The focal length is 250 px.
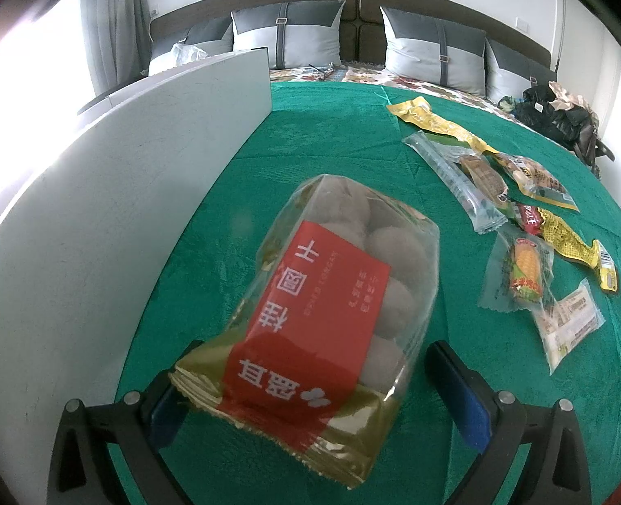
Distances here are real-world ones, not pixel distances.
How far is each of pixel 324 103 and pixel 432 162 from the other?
0.730ft

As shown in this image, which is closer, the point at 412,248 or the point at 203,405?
the point at 203,405

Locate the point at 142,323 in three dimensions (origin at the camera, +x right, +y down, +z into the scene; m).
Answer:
(-0.099, 0.039, 0.119)

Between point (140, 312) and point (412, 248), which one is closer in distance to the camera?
point (412, 248)

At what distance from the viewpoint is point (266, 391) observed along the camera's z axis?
2.40 inches

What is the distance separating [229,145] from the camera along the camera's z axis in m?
0.22

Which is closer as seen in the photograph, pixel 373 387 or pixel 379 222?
pixel 373 387

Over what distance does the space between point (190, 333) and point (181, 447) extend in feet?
0.20

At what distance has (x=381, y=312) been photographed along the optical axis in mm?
74

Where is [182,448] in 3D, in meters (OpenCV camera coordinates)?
(-0.060, 0.088, 0.077)

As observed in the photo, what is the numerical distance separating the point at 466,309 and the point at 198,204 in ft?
0.65

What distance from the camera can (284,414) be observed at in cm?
6.0

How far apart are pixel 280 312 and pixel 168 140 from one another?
0.439 feet

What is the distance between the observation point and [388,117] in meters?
0.30

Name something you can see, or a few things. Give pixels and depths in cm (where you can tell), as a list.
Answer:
- red label (335, 316): 7.0 cm
- white panel (111, 194): 9.1 cm
- long clear sleeve (452, 179)
- clear corn-sausage packet (522, 272)

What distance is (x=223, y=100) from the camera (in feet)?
0.61

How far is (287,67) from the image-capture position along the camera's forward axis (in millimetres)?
967

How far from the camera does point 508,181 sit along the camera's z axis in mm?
210
